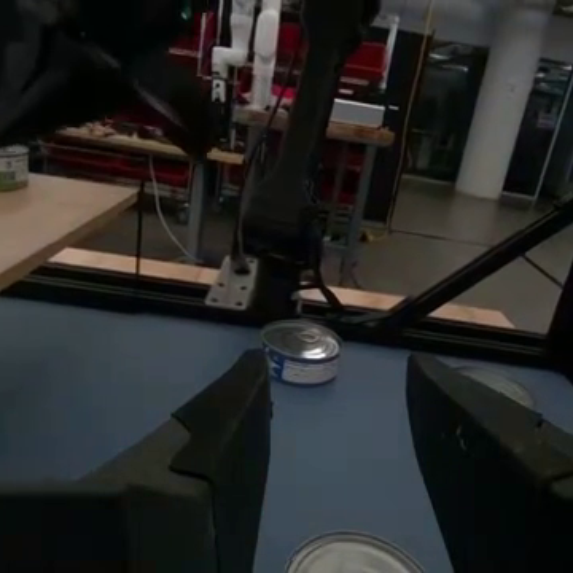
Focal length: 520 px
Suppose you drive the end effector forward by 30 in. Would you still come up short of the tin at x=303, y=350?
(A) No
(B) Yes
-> A
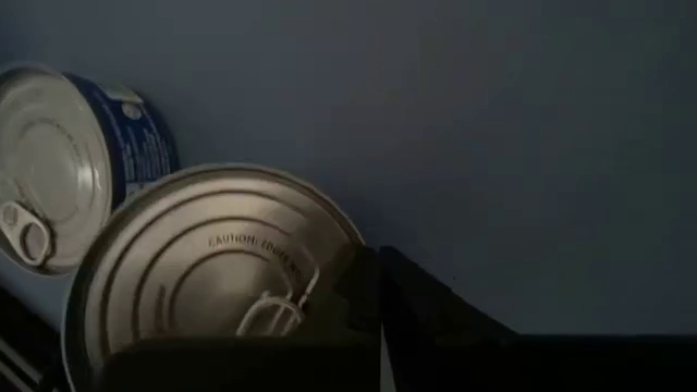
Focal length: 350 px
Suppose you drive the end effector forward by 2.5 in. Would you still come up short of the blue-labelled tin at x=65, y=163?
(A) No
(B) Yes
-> A
